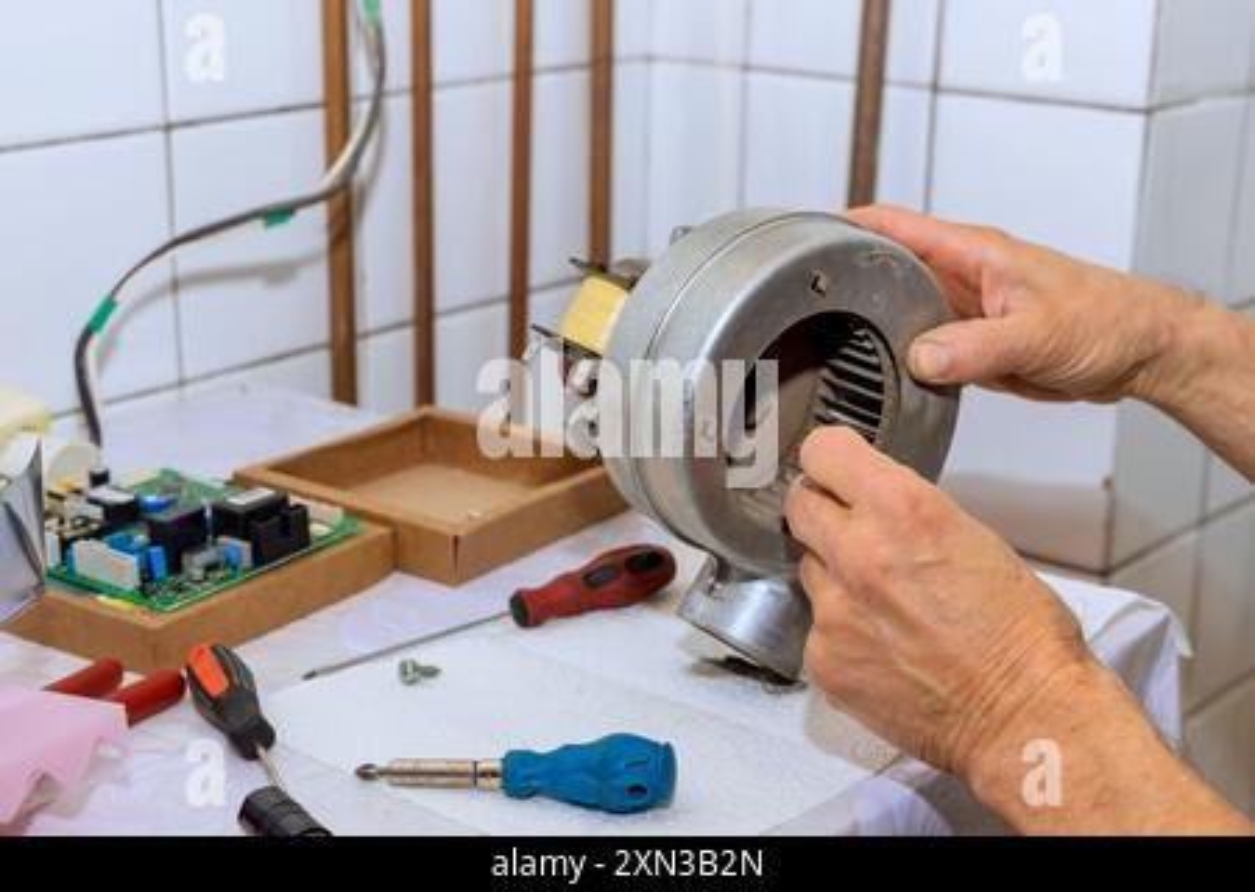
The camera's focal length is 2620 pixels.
(1) Looking at this photo, what's the depth of the metal blower housing? Reply in plain English.
Solution: It's 3.5 ft away.
(2) Please compare the spot at (1222, 572) and the open wooden box near (447, 491) and say which is nearer to the camera. Reply in plain English.
Solution: The nearer one is the open wooden box near (447, 491).
(3) Depth of the spot at (567, 137) from the viewer? Reply in plain English.
Solution: Close to 5.2 ft.
